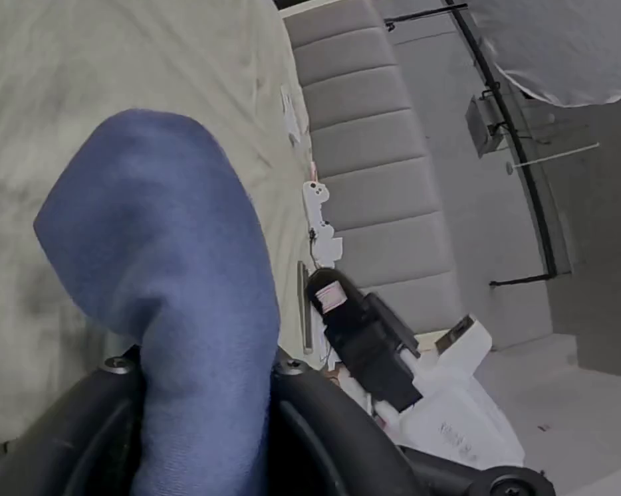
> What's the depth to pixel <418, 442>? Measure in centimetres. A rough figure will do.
About 25 centimetres
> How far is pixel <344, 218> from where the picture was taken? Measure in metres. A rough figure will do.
About 1.07 metres
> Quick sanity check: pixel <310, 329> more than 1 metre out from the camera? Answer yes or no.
No
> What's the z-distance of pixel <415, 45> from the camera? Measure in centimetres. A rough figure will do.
About 771 centimetres
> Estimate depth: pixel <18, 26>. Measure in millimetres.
About 117 millimetres
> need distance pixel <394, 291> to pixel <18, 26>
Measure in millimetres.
About 1006 millimetres
